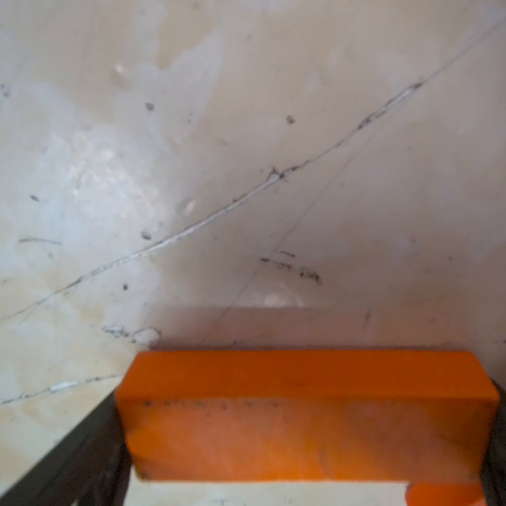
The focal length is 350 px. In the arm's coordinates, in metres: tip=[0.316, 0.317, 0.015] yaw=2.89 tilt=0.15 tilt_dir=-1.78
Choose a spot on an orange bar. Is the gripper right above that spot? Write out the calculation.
Orange bar: at (307, 418)
Going straight down, the gripper lands at: (290, 408)
Error right in the picture ≈ 0.005 m
Error up in the picture ≈ 0.009 m (measured parallel to the ground, though from here the point appears below the landing spot)
Picture right, in the arm's axes = (cos(yaw), sin(yaw)) = (cos(2.89), sin(2.89)) = (-0.969, 0.249)
Picture up, in the arm's axes = (-sin(yaw), cos(yaw)) = (-0.249, -0.969)
Move = error right · picture right + error up · picture up = 0.005 · (-0.969, 0.249) + 0.009 · (-0.249, -0.969) = (-0.007, -0.007) m
Target = tip + move = (0.316, 0.317) + (-0.007, -0.007) = (0.309, 0.310) m
Length of the move = √((-0.007)² + (-0.007)²) = 0.010 m
Lined up (within 0.02 m)? 0.010 < 0.02, so yes
